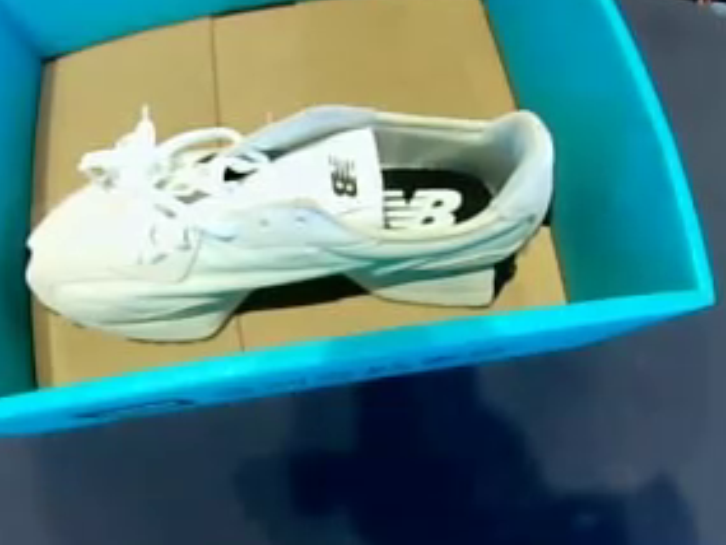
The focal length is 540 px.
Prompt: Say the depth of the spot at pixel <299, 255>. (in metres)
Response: Roughly 0.24 m.

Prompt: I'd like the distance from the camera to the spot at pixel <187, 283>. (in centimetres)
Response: Roughly 25 cm.

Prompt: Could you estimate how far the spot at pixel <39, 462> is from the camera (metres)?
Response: Roughly 0.29 m.

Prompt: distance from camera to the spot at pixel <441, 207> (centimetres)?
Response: Roughly 30 cm.

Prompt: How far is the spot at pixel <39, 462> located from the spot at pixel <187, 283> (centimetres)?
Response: Roughly 18 cm.

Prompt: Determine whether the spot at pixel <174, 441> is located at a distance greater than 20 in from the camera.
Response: Nope.

